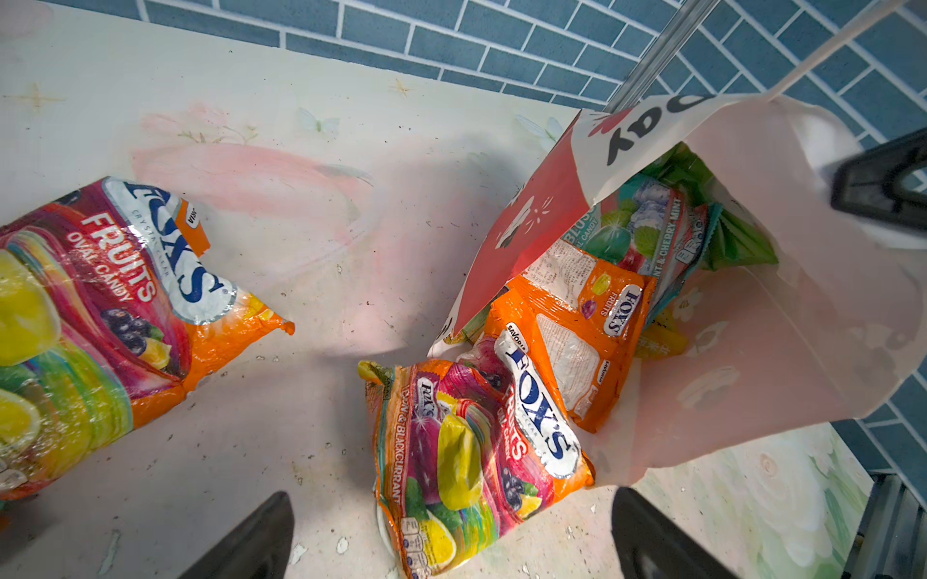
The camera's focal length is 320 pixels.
Q1. Which is closer to the tips of the gripper's fingers, the teal packet at 647,220 or the loose candy bag at 126,311?
A. the teal packet
B. the loose candy bag
A1. B. the loose candy bag

Q2. To line up sideways with the orange packet at 577,325, should the gripper move to the left or to the right?
A. right
B. left
A2. A. right

Q3. Thinking about the loose candy bag at 126,311, would the orange packet at 577,325 need to go farther away from the camera or closer to the camera to end up in the same spot?
A. closer
B. farther
A3. A. closer

Q4. As seen in the frame, should the teal packet at 647,220 be carried up or down to reach the orange packet at 577,325?
A. up
B. down
A4. B. down

